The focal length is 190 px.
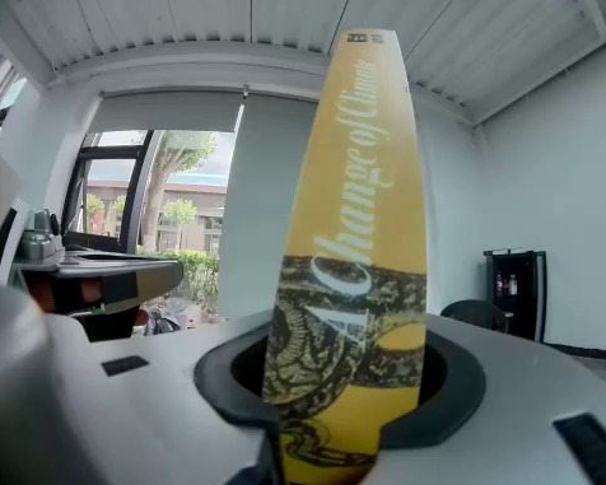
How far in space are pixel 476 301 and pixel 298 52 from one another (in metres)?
2.777

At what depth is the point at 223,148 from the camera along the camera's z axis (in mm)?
1526

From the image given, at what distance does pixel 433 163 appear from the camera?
1513 mm

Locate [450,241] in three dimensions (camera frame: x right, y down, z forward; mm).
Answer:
(1375, 31, 1497)

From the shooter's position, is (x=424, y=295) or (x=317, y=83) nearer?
(x=424, y=295)

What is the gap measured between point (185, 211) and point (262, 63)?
1.446 m

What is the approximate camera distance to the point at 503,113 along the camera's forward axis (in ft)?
3.982

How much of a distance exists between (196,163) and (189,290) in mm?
1036

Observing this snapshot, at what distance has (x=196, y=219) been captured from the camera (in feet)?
4.902

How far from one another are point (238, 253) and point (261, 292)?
32.6 cm

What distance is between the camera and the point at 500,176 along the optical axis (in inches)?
56.96

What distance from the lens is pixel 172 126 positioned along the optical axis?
139.9cm

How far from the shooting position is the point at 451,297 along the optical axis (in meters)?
1.452

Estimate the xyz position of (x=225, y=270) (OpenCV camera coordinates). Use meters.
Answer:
(-0.566, 0.212, 1.423)

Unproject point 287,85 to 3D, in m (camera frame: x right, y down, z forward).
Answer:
(-0.202, -1.391, 1.407)

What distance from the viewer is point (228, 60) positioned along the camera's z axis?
48.87 inches

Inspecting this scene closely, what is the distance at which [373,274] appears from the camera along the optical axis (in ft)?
0.204

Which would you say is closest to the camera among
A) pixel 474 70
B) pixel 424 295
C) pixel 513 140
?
pixel 424 295

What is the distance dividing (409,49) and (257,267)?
234.5 cm

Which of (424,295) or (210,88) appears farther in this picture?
(210,88)

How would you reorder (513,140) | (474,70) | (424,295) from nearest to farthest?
1. (424,295)
2. (474,70)
3. (513,140)

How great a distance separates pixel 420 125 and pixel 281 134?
147.9 centimetres

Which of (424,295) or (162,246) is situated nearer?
(424,295)
